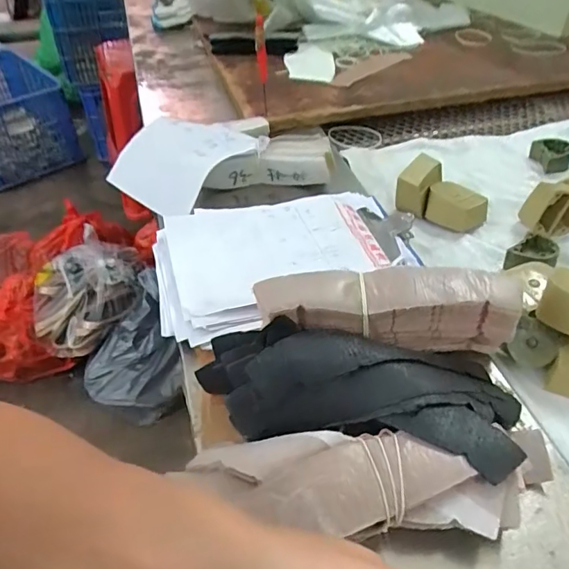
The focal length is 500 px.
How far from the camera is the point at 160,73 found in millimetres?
860

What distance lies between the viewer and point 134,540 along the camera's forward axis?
0.184 m

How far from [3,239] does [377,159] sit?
49.65 inches

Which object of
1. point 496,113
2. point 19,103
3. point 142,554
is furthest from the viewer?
point 19,103

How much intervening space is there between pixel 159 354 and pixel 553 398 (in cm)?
94.7

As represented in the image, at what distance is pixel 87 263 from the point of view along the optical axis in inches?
48.86

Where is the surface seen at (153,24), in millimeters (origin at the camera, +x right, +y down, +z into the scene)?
(-283, -562, 1088)

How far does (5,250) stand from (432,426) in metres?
1.472

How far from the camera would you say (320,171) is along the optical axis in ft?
1.853

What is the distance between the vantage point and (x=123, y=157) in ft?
1.825

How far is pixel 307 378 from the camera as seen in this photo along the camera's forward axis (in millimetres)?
334

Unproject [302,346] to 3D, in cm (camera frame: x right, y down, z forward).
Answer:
(1.2, 4.2, 33.6)

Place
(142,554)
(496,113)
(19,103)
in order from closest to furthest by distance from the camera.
(142,554) < (496,113) < (19,103)

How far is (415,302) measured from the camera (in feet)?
1.118

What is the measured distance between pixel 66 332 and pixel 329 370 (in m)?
1.007

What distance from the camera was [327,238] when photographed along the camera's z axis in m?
0.480

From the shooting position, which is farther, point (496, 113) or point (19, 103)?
point (19, 103)

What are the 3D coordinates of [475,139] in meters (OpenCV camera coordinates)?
(0.263, -0.200, 0.691)

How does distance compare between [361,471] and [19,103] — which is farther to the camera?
[19,103]

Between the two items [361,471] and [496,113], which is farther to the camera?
[496,113]

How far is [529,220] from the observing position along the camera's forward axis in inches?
20.44

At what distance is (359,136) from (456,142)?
0.133m

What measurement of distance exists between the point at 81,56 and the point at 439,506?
6.642ft
